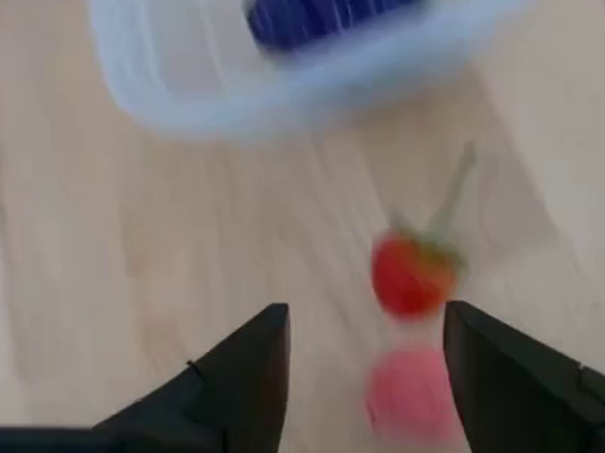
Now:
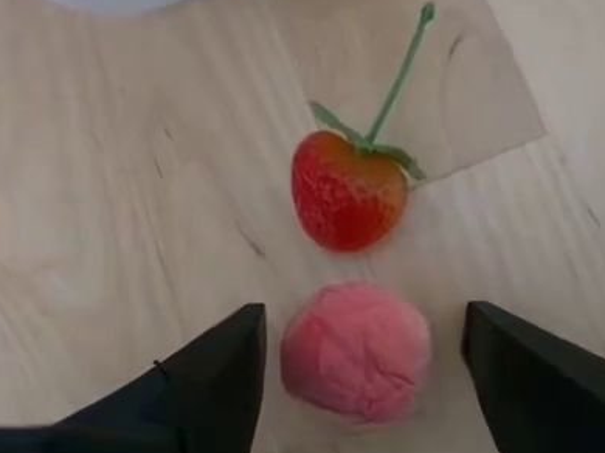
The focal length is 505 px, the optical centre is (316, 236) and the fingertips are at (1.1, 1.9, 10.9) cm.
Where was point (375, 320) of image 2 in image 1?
[427, 372]
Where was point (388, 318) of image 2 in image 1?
[436, 371]
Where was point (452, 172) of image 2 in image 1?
[489, 267]
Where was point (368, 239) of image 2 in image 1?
[426, 312]
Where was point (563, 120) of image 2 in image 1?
[575, 236]
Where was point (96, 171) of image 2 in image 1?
[226, 255]
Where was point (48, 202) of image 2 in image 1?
[189, 276]
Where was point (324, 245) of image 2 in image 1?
[393, 316]
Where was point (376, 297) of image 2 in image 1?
[432, 353]
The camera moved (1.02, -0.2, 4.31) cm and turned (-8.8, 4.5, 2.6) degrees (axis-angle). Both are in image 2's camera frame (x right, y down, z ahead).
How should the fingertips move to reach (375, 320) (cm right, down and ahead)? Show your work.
Same point in image 1: (427, 372)
Lens distortion: small
With the camera's turn undone = (427, 372) rotated by (8.8, -4.5, -2.6) degrees = (388, 286)
Shift in y = 286 − 320 = -34 px
Pixels from centre = 286 − 236 = 50 px
Depth = (focal length × move down − pixels from centre × move ahead) ÷ shift = (505 × (-0.2) − 50 × 4.31) ÷ (-34) = (-101 − 215.5) ÷ (-34) = -316.5 ÷ (-34) = 9.3 cm
Right of the camera = (x − centre x) × depth ÷ focal length = (375 − 316) × 9.3 ÷ 505 = 1.1 cm
Down from the camera = (y − centre y) × depth ÷ focal length = (320 − 236) × 9.3 ÷ 505 = 1.5 cm
From the fingertips = (right, down, depth) − fingertips = (1.1, 1.5, 9.3) − (1.1, 1.9, 10.9) = (0.0, -0.4, -1.6) cm
Would closing now pinch that exact spot? yes
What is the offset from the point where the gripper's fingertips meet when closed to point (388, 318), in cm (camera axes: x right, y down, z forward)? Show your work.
Same point in image 1: (436, 371)
Lens distortion: small
With the camera's turn undone = (436, 371) rotated by (8.8, -4.5, -2.6) degrees = (396, 285)
Shift in y = 285 − 318 = -33 px
Pixels from centre = 285 − 236 = 49 px
Depth = (focal length × move down − pixels from centre × move ahead) ÷ shift = (505 × (-0.2) − 49 × 4.31) ÷ (-33) = (-101 − 211.19) ÷ (-33) = -312.19 ÷ (-33) = 9.5 cm
Right of the camera = (x − centre x) × depth ÷ focal length = (388 − 316) × 9.5 ÷ 505 = 1.4 cm
Down from the camera = (y − centre y) × depth ÷ focal length = (318 − 236) × 9.5 ÷ 505 = 1.5 cm
From the fingertips = (right, down, depth) − fingertips = (1.4, 1.5, 9.5) − (1.1, 1.9, 10.9) = (0.3, -0.4, -1.4) cm
Would closing now pinch that exact spot? yes
